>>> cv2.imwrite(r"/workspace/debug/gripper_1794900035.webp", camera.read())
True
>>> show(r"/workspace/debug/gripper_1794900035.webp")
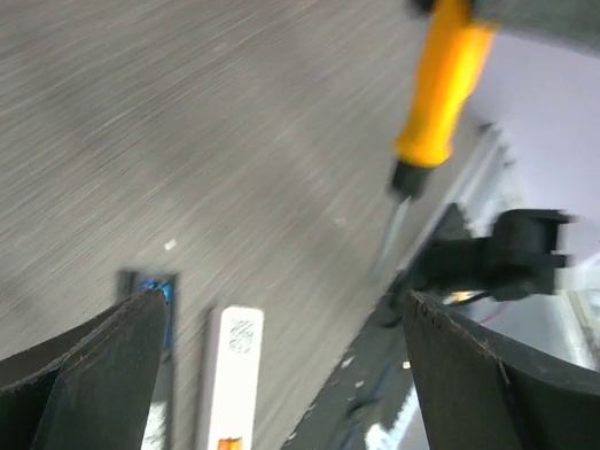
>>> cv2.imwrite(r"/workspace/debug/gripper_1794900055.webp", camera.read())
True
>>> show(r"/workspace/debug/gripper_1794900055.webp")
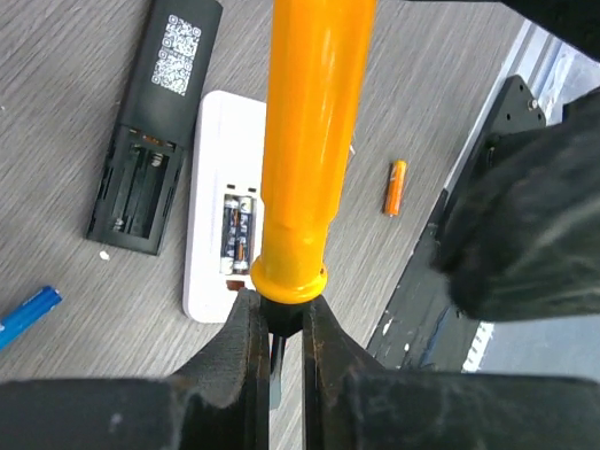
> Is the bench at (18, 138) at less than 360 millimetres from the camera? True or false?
True
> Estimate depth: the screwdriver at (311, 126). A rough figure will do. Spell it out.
Eighty-four millimetres
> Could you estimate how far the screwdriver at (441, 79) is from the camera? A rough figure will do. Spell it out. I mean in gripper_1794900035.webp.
One hundred thirty-seven millimetres
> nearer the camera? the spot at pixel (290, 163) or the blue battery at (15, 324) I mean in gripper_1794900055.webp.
The spot at pixel (290, 163)
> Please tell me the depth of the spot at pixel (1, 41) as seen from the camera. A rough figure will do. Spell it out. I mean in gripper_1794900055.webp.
Two hundred thirteen millimetres
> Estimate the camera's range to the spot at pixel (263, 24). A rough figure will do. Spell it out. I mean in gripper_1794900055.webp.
Two hundred ninety-six millimetres
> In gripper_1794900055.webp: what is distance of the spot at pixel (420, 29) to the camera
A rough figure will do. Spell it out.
Three hundred eighty-four millimetres
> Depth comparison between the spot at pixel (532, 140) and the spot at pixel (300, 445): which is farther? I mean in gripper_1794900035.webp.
The spot at pixel (532, 140)
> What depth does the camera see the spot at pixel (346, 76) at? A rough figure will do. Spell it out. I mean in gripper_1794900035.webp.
Four hundred ninety-two millimetres
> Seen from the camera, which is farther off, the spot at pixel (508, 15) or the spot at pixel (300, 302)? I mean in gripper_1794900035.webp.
The spot at pixel (300, 302)
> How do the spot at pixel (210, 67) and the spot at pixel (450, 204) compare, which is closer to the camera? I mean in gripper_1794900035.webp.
The spot at pixel (210, 67)
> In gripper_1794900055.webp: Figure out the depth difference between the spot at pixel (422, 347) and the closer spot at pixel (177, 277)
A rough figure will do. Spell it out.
One hundred twelve millimetres
